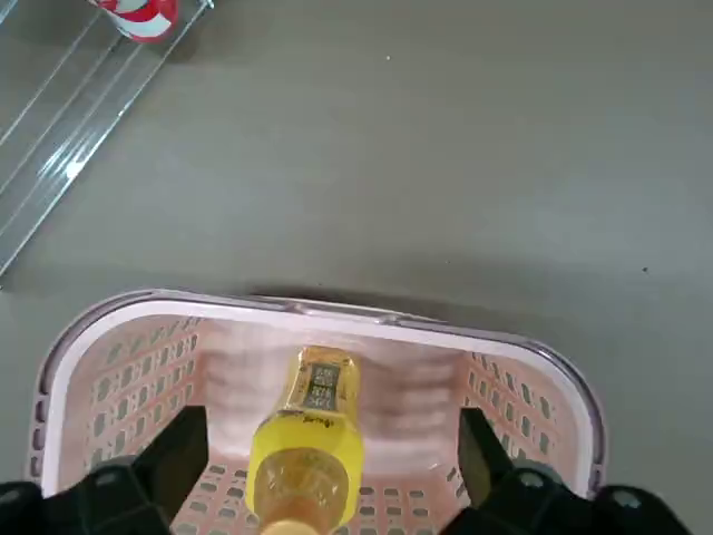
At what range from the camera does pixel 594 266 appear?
15.61 inches

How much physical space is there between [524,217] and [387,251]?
128 mm

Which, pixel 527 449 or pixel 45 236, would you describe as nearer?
pixel 527 449

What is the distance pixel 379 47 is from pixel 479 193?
0.15 meters

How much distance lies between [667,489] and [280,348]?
1.315 feet

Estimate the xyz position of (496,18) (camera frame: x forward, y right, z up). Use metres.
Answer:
(0.374, 0.120, 0.223)

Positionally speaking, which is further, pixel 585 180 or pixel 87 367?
pixel 585 180

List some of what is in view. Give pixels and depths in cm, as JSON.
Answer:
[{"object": "yellow drink", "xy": [309, 441], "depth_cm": 22.0}]

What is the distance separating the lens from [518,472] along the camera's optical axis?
9.8cm

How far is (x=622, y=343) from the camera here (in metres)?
0.40

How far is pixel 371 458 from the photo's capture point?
401 mm

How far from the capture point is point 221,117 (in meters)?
0.38

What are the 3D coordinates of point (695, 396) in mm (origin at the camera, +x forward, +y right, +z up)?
(411, 324, -118)

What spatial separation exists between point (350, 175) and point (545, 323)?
0.739 feet

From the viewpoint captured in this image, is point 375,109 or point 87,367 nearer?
point 87,367

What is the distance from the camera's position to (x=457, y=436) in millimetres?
387

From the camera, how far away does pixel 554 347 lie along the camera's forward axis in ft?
1.32

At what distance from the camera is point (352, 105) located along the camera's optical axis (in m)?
0.38
